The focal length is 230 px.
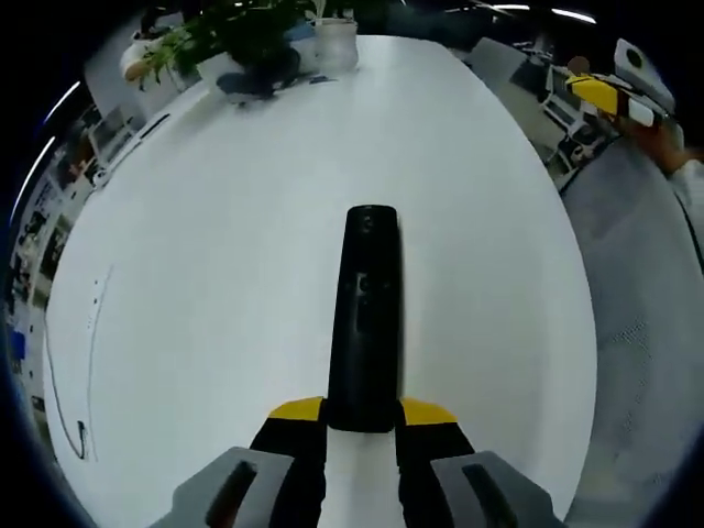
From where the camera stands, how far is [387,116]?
10.14 inches

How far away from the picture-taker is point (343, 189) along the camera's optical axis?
201 mm

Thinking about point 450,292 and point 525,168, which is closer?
point 450,292

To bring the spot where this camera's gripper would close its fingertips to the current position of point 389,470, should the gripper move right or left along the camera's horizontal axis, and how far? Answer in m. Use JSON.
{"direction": "right", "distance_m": 0.020}

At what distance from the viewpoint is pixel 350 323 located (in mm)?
125

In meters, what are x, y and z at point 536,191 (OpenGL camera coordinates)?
(0.209, 0.108, -0.209)

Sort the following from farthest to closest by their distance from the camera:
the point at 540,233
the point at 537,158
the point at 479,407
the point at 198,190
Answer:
the point at 537,158, the point at 198,190, the point at 540,233, the point at 479,407

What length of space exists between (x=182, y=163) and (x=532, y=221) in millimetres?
474

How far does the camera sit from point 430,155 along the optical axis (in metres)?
0.22

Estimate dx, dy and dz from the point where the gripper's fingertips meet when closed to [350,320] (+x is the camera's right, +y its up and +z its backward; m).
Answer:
(-0.005, 0.029, -0.002)

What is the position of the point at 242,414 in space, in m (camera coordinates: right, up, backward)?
(-0.086, -0.094, -0.129)

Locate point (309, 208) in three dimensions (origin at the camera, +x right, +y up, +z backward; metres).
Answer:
(-0.047, 0.063, -0.193)

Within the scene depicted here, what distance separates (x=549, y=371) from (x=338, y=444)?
17.3 centimetres

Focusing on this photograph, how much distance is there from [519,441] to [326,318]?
180mm

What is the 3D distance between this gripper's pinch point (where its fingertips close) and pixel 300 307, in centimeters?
6.3

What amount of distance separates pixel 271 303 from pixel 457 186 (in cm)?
19.9

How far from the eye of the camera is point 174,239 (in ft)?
0.61

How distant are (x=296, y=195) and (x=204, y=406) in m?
0.20

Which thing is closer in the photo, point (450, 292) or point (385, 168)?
point (450, 292)

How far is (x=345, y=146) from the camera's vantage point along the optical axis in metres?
0.23

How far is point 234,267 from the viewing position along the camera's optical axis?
0.17 metres

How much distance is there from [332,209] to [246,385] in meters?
0.16

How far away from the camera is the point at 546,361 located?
13.9cm

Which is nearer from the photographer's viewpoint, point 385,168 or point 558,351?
point 558,351

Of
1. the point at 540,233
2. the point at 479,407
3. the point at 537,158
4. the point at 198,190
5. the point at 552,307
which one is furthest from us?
the point at 537,158

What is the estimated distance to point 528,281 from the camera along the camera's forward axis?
166 millimetres

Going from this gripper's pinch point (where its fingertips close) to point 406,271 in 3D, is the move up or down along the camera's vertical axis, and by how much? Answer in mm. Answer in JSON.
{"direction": "up", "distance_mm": 58}
